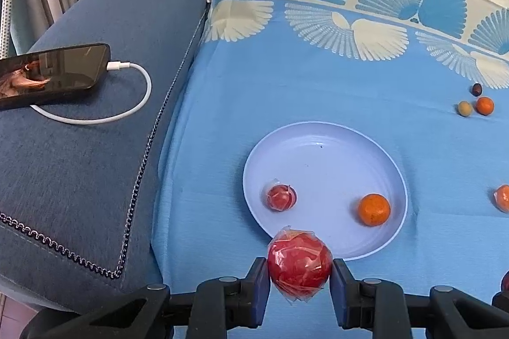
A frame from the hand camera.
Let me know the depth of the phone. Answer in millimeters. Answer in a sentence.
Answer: From where the picture was taken, the phone is about 229 mm away.
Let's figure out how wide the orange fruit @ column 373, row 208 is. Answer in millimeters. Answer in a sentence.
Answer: The real-world width of the orange fruit @ column 373, row 208 is close to 38 mm.
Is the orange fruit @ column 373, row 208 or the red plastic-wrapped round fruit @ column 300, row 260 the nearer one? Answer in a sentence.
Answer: Between the orange fruit @ column 373, row 208 and the red plastic-wrapped round fruit @ column 300, row 260, the one closer to the camera is the red plastic-wrapped round fruit.
